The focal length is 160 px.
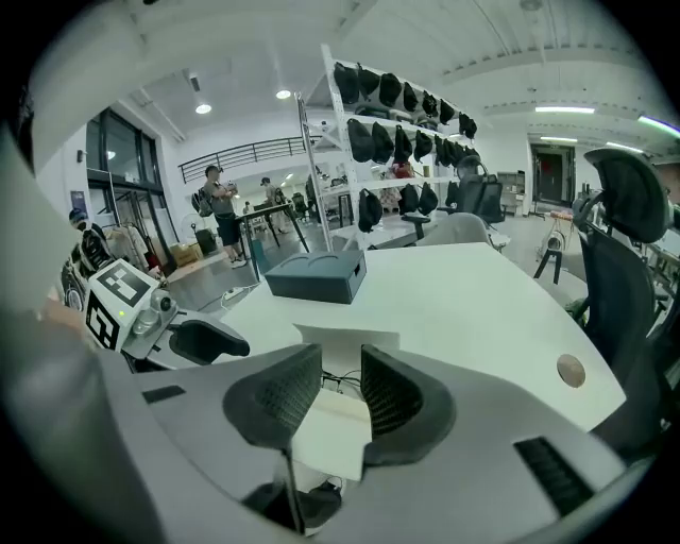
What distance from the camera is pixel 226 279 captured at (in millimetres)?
1996

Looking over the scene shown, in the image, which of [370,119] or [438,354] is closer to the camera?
[438,354]

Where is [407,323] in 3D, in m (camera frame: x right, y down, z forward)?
(0.118, 0.102, 0.269)

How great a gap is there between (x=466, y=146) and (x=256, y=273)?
284.7 centimetres

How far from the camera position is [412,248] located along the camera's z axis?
1.842 feet

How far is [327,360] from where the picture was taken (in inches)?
9.06

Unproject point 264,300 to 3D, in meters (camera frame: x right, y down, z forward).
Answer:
(-0.220, 0.094, 0.426)

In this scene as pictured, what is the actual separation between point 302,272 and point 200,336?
0.245 m

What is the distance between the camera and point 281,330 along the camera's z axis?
1.011ft

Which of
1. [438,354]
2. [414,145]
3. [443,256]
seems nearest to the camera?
[438,354]

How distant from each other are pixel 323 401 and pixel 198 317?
0.678ft

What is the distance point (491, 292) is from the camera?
0.896ft

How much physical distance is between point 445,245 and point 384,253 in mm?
231

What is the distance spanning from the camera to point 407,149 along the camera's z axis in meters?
0.924

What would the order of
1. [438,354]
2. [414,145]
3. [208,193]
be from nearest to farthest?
[438,354], [414,145], [208,193]

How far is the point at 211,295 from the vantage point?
1.633m

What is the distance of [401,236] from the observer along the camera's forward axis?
3.880 feet

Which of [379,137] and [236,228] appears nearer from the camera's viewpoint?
[379,137]

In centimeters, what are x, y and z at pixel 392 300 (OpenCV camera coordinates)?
(10.9, 7.1, 33.4)

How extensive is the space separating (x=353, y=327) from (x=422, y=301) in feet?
0.506

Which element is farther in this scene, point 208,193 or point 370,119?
point 208,193

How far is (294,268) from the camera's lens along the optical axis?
1.358ft

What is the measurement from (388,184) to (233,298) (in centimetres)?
171.1
